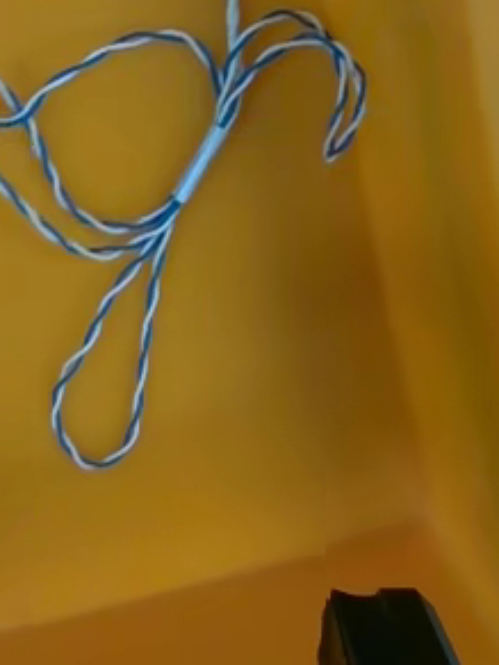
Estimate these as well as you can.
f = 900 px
The point at 7,67 lies at roughly 7.4 inches from the camera.
Measured from the camera, the point at 443,171 is 6.8 inches away.
The point at 185,269 lies at roughly 8.5 inches from the camera.
The extra depth of the point at 251,192 over the point at 475,117 is 2.3 inches.
As the crow flies, the point at 185,269 to the point at 251,192 is 1.0 inches.
Straight-line distance, the point at 7,67 to the point at 379,35: 3.2 inches.
The camera is separated from the point at 231,46 by 7.7 inches.
